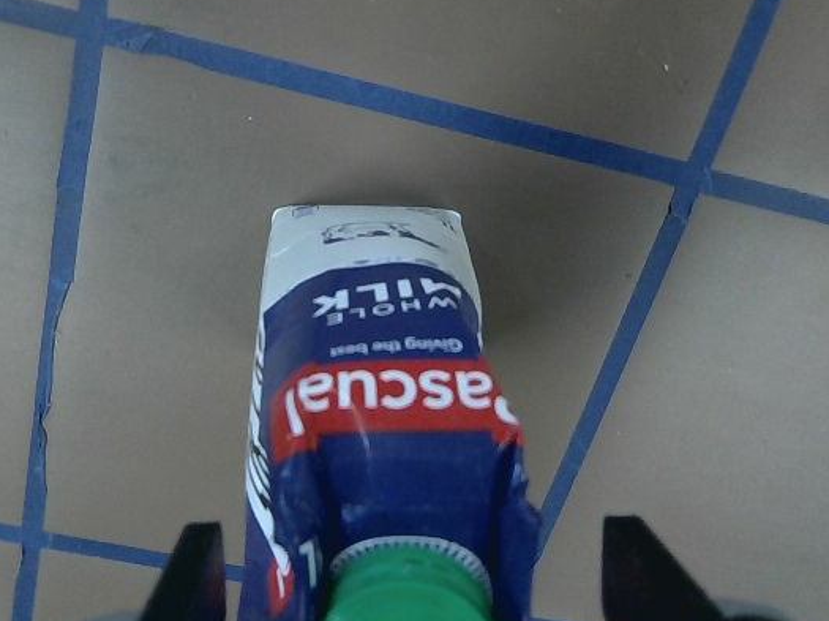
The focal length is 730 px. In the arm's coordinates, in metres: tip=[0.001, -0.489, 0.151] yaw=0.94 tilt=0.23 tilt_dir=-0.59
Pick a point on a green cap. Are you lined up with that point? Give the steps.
Green cap: pixel (406, 602)
Spot straight below the gripper: (380, 302)
Error right in the picture ≈ -0.004 m
Error up in the picture ≈ 0.017 m, ignoring height (the point only appears below the landing spot because of the viewpoint)
Picture right, in the arm's axes = (cos(yaw), sin(yaw)) = (cos(0.94), sin(0.94)) = (0.590, 0.808)
Picture up, in the arm's axes = (-sin(yaw), cos(yaw)) = (-0.808, 0.590)
Move = error right · picture right + error up · picture up = -0.004 · (0.590, 0.808) + 0.017 · (-0.808, 0.590) = (-0.016, 0.007) m
New position = tip + move = (0.001, -0.489) + (-0.016, 0.007) = (-0.015, -0.482) m
Length of the move = √((-0.016)² + 0.007²) = 0.017 m
Lined up (within 0.02 m)? 0.017 < 0.02, so yes
